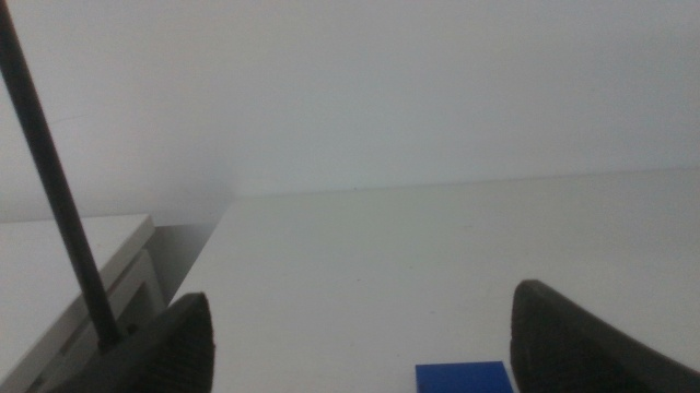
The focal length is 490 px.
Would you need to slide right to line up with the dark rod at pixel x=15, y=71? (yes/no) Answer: no
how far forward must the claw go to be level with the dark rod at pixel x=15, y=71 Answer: 271 millimetres
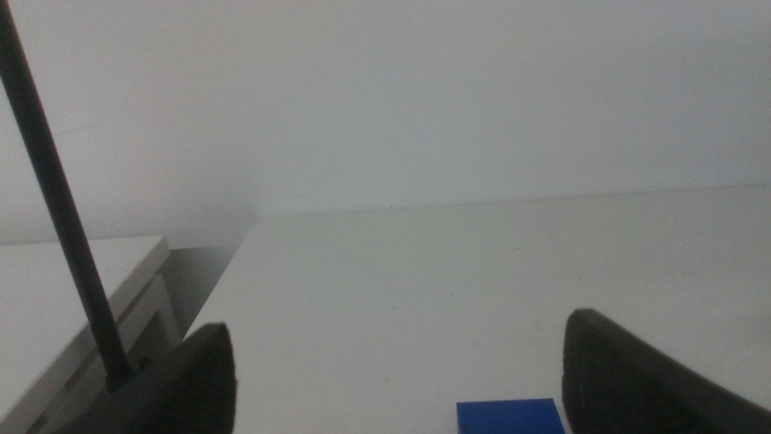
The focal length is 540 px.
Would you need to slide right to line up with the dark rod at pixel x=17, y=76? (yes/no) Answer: no
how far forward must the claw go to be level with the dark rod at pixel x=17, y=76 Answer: 272 millimetres
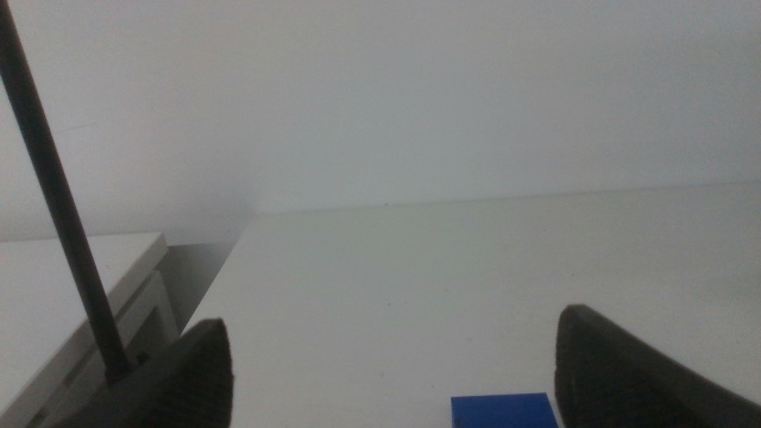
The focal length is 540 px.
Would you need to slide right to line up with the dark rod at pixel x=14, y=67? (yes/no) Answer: no
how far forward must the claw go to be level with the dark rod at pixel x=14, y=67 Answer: 272 millimetres
